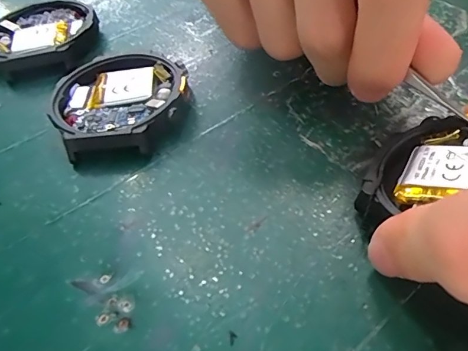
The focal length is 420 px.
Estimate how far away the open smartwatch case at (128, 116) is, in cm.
15.9
